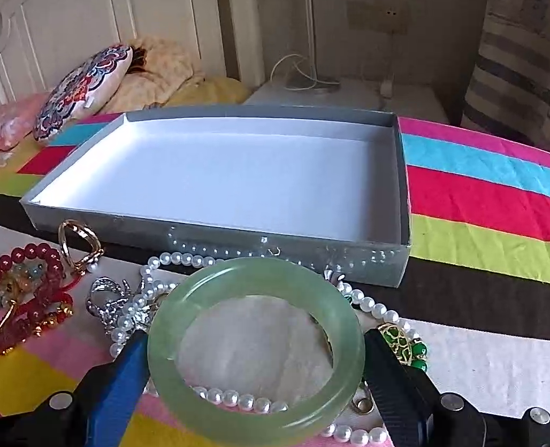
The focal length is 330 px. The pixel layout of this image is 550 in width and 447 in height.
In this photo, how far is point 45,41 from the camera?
3.334 feet

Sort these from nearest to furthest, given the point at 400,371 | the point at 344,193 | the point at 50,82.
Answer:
the point at 400,371 → the point at 344,193 → the point at 50,82

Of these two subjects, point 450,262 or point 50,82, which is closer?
point 450,262

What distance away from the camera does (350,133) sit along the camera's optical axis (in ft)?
0.95

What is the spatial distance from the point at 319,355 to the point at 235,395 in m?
0.04

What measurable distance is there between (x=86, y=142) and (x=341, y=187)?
24.7 centimetres

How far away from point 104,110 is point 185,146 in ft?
2.06

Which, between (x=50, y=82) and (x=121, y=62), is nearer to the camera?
(x=121, y=62)

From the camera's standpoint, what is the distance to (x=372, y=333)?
0.312 feet

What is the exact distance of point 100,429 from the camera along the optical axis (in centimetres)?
5.6

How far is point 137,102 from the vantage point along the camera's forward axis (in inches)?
31.24

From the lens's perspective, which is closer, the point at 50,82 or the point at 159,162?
the point at 159,162

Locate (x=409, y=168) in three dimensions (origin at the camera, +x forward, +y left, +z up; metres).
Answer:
(0.262, -0.114, 0.048)

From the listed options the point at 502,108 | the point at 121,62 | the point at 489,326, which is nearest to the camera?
the point at 489,326

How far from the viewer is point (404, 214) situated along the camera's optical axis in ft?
0.57

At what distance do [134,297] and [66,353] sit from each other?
0.05 m

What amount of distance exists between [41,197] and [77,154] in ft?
0.20

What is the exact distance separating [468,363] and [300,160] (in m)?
0.20

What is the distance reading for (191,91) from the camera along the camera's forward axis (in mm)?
899

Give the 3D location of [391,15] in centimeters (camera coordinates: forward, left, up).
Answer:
(76.1, -33.5, 59.7)

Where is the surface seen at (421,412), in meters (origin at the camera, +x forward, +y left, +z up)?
(0.060, -0.034, -0.041)

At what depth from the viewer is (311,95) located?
2.670 feet

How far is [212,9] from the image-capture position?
0.86 meters
